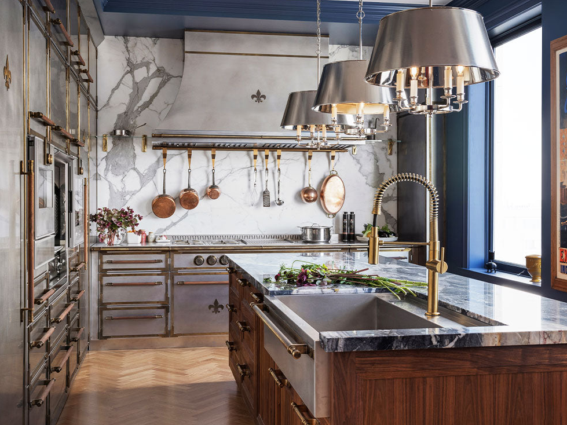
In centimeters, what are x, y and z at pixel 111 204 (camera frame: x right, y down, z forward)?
(-155, -8, 542)

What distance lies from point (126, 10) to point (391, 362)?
3964mm

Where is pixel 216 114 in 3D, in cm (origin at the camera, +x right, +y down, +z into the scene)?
(-56, -81, 496)

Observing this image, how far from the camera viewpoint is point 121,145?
5422 mm

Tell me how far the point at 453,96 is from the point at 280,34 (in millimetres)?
3603

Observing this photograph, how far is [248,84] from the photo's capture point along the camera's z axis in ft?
16.7

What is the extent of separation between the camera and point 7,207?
7.12ft

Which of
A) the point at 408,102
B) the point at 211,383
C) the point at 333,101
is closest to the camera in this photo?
the point at 408,102

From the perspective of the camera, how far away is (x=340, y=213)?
5.86m

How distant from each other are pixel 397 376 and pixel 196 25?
414cm

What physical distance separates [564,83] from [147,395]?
3.10 metres

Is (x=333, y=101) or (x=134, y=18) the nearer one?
(x=333, y=101)

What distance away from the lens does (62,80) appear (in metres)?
3.39

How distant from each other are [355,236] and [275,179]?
932mm

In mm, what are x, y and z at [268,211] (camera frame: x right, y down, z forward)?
(-143, -14, 5704)

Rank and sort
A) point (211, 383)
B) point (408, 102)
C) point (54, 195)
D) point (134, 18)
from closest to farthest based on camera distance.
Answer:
point (408, 102), point (54, 195), point (211, 383), point (134, 18)

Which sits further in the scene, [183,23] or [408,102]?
[183,23]

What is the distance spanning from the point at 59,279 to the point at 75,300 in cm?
59

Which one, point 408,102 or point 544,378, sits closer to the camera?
point 544,378

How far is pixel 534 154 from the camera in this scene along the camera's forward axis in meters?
4.14

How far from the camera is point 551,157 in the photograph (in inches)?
137

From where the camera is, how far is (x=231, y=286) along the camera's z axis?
3.85 m

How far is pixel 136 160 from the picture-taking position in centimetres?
544
